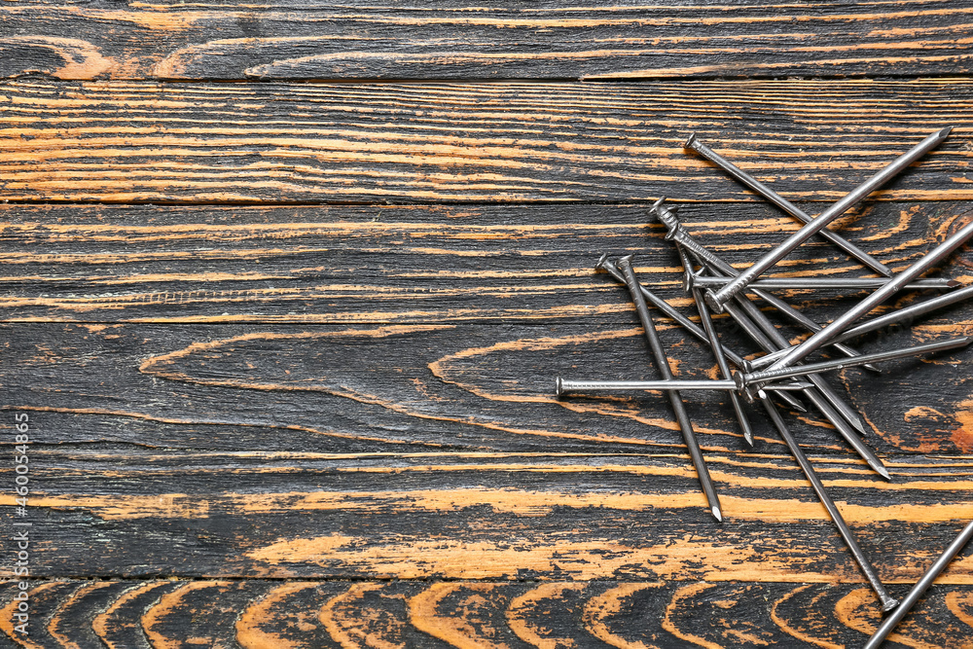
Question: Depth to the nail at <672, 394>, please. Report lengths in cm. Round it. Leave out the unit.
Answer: 29

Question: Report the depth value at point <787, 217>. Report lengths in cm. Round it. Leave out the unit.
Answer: 31

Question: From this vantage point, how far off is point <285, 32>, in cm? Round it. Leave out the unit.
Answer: 31

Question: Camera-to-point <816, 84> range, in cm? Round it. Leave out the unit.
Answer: 31

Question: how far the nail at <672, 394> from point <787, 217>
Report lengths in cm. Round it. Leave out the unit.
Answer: 8

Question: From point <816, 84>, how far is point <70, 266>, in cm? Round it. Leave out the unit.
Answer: 28

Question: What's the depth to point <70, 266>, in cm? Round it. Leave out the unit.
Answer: 30

